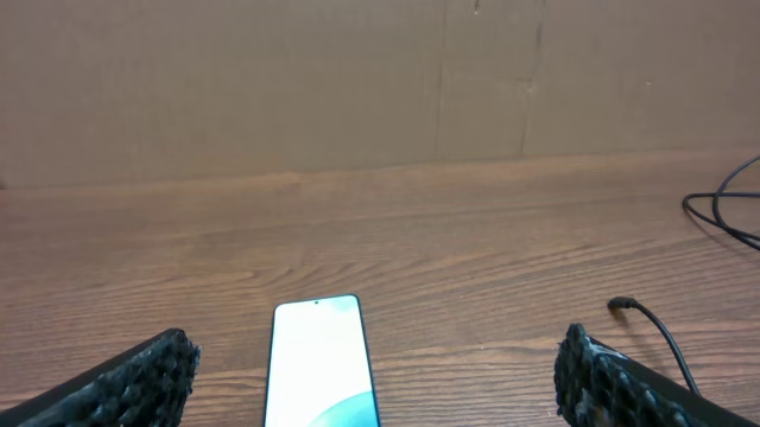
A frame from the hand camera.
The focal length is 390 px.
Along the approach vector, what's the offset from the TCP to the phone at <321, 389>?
Approximately 11.8 centimetres.
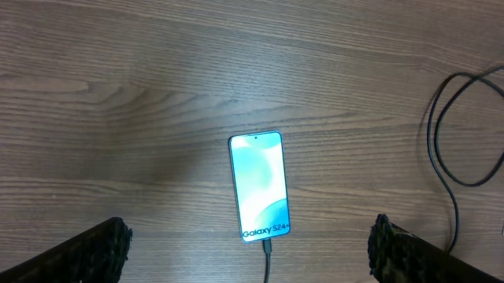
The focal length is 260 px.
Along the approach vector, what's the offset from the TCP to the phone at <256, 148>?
Approximately 24.9 centimetres.
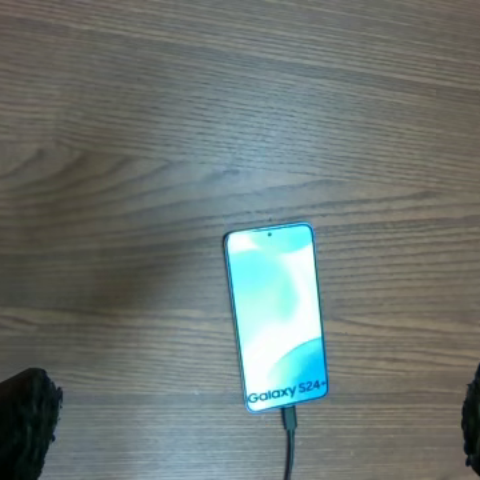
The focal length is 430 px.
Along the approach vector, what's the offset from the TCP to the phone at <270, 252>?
Approximately 24.9 centimetres.
